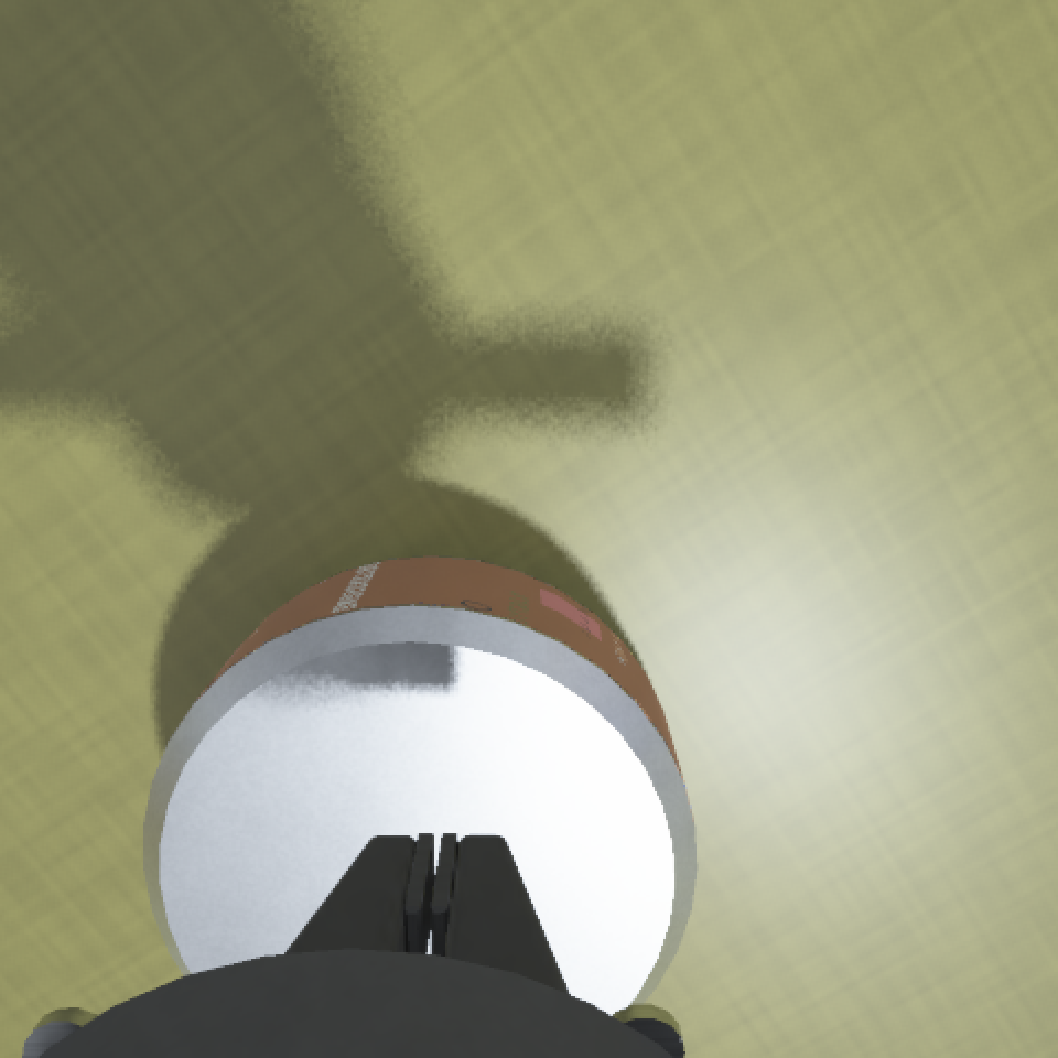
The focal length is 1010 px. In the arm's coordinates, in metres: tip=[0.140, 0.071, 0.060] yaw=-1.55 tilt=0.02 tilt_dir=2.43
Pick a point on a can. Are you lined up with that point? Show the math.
Can: pixel (426, 748)
Where the gripper would land: (458, 747)
Error right in the image ≈ -0.005 m
Error up in the image ≈ 0.000 m
Image right, in the arm's axes = (cos(yaw), sin(yaw)) = (cos(-1.55), sin(-1.55)) = (0.021, -1.000)
Image up, in the arm's axes = (-sin(yaw), cos(yaw)) = (1.000, 0.021)
Move = error right × image right + error up × image up = -0.005 × (0.021, -1.000) + 0.000 × (1.000, 0.021) = (0.000, 0.005) m
New position = tip + move = (0.140, 0.071) + (0.000, 0.005) = (0.140, 0.076) m
Length of the move = √(0.000² + 0.005²) = 0.005 m
Lined up (within 0.02 m)? 0.005 < 0.02, so yes
